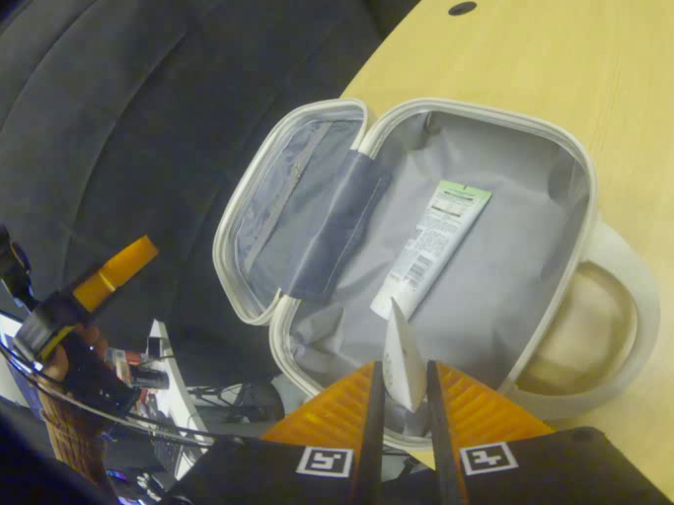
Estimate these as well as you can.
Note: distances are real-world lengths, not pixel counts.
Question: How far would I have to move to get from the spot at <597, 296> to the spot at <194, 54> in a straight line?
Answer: 99.5 cm

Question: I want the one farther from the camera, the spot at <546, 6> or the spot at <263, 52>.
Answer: the spot at <263, 52>

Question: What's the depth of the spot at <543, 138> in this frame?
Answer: 16.6 cm

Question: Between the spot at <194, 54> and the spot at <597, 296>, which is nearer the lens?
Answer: the spot at <597, 296>

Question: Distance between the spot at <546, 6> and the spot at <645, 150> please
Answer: 29.6 cm

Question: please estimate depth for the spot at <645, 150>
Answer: 15.2 cm

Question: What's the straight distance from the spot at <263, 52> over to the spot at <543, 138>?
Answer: 85.2 cm

